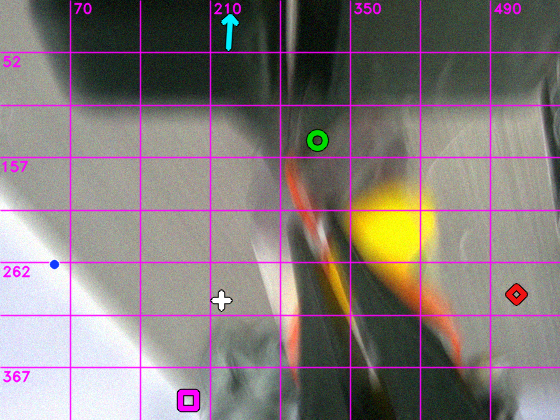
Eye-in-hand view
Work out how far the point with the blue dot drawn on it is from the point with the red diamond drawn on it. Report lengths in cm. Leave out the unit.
71.7
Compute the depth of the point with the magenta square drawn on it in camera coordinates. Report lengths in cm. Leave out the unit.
76.7
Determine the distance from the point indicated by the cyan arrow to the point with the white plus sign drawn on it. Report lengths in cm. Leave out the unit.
56.9
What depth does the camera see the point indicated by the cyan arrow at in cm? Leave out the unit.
2.9
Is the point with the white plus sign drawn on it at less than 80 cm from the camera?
Yes
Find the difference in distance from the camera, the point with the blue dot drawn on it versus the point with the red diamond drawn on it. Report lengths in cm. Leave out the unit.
14.8
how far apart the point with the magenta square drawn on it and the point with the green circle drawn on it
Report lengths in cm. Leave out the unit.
83.6
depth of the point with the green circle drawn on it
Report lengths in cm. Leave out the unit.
10.5
